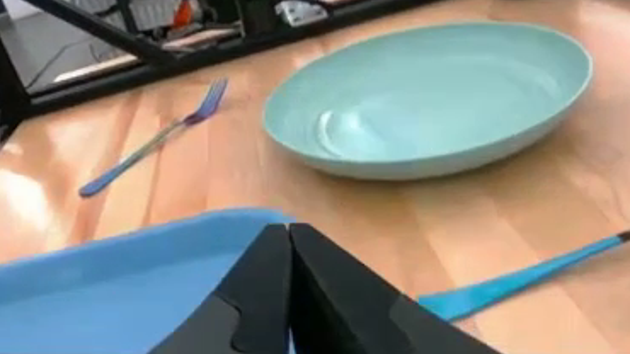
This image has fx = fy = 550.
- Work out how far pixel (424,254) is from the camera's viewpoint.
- 32.9 cm
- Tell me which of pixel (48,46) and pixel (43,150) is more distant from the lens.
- pixel (48,46)
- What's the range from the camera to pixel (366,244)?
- 34.6 cm
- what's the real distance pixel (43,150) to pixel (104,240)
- 30.1 cm
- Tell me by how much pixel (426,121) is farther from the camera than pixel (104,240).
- 8.8 cm
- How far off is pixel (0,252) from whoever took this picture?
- 42.8 cm
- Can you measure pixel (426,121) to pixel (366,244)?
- 15.4 cm
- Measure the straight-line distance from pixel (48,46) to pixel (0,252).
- 444.3 cm
